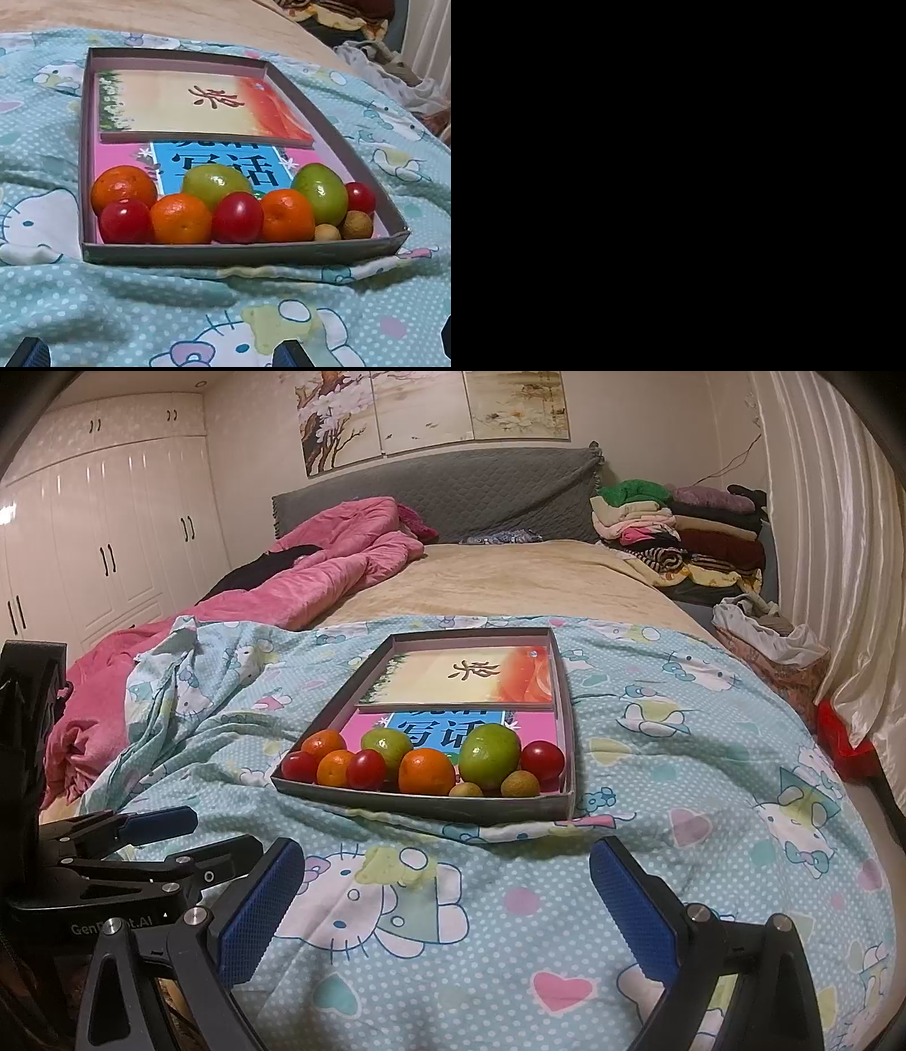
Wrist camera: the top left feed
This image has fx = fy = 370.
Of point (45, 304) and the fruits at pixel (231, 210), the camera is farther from the fruits at pixel (231, 210).
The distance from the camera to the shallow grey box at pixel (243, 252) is 20 cm.
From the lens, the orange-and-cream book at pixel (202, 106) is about 35 cm away.
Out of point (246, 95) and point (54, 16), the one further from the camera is point (54, 16).
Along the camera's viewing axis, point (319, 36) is 159 cm out.
